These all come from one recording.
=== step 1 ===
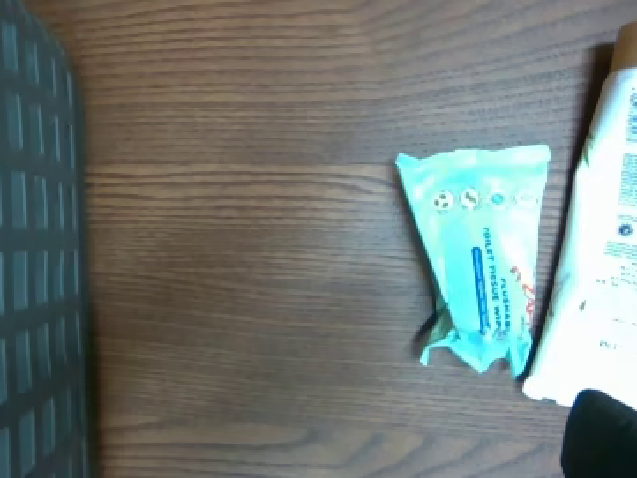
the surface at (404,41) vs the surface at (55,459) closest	The surface at (55,459).
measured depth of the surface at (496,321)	12.5in.
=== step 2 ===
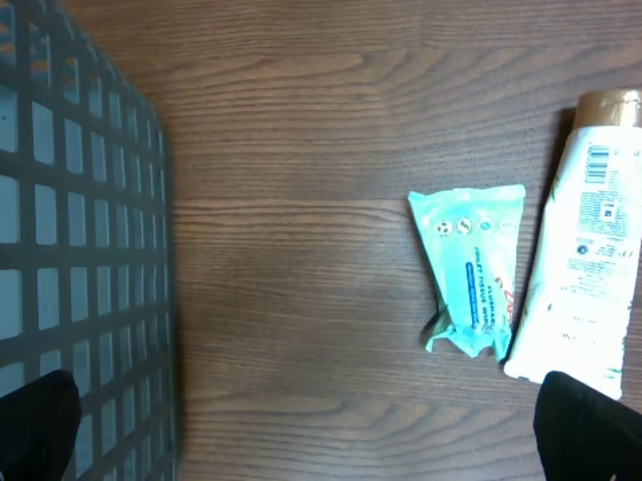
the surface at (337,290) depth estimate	14.1in.
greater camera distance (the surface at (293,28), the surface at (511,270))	The surface at (293,28).
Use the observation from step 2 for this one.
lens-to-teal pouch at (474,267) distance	12.3in.
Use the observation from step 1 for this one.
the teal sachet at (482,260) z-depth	12.6in.
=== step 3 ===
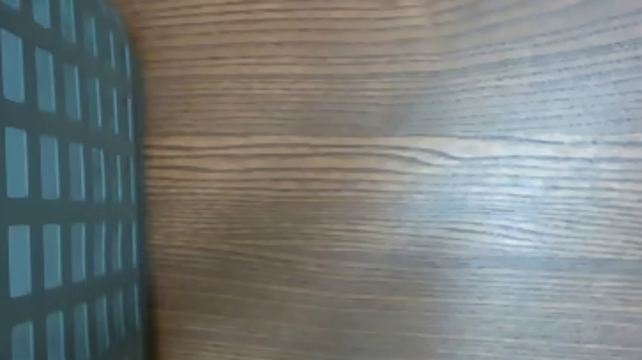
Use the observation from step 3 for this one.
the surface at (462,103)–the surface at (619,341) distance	6.6in.
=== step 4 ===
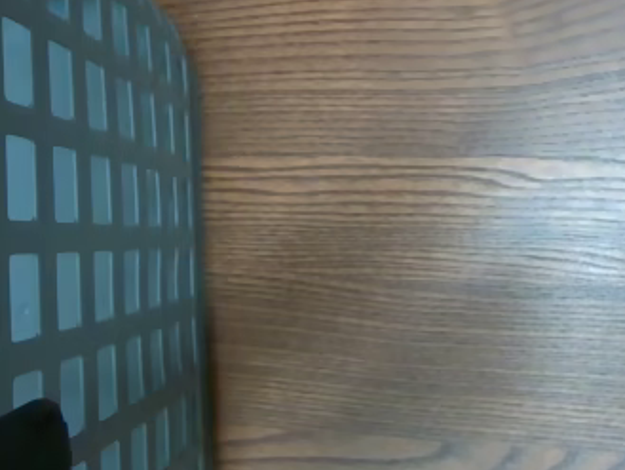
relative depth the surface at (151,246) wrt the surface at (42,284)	3.6in.
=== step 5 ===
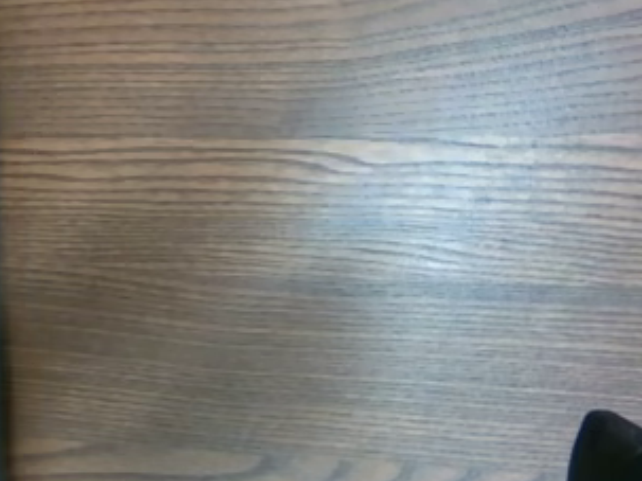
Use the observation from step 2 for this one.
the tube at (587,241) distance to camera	12.2in.
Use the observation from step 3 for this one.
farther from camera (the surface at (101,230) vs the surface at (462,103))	The surface at (462,103).
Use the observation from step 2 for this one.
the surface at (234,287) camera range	14.4in.
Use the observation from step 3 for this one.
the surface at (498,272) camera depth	13.5in.
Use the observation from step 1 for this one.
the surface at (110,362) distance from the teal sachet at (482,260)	9.4in.
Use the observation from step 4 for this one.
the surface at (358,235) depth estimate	14.3in.
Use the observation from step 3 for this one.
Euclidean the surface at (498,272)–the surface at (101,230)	8.9in.
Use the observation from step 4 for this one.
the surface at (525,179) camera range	13.3in.
